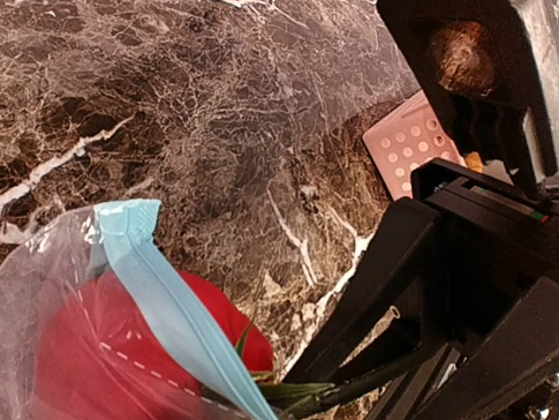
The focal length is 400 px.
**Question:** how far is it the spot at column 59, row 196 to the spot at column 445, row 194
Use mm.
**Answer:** ~158 millimeters

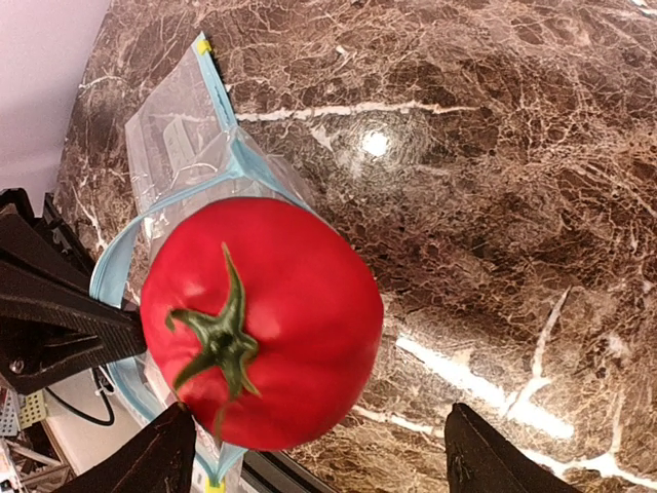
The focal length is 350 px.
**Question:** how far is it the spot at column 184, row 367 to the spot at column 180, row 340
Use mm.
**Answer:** ~8 millimeters

